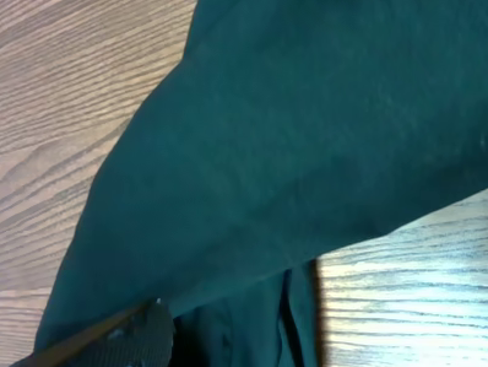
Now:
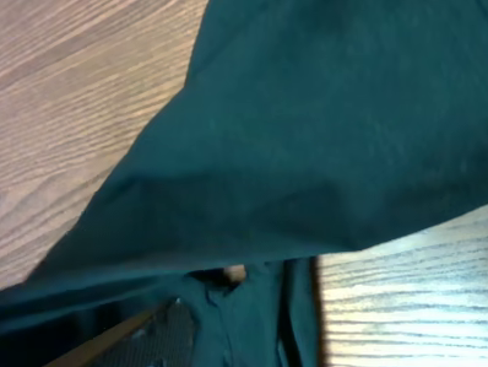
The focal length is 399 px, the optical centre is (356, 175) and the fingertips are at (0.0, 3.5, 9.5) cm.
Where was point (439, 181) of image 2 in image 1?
[457, 157]
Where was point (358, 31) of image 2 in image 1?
out of view
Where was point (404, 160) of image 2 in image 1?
[418, 136]
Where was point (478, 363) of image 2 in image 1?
[481, 343]
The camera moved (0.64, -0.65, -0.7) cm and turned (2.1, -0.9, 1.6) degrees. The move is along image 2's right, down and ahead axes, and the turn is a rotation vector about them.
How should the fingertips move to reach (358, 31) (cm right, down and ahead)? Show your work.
In image 1: out of view, so can't triangulate
Estimated depth ≈ 21.6 cm
Right of the camera = (x − centre x) × depth ÷ focal length = (358 − 356) × 21.6 ÷ 399 = 0.1 cm
Down from the camera = (y − centre y) × depth ÷ focal length = (31 − 175) × 21.6 ÷ 399 = -7.8 cm
From the fingertips = (right, down, depth) − fingertips = (0.1, -7.8, 21.6) − (0.0, 3.5, 9.5) = (0.1, -11.3, 12.1) cm
Between the fingers? no
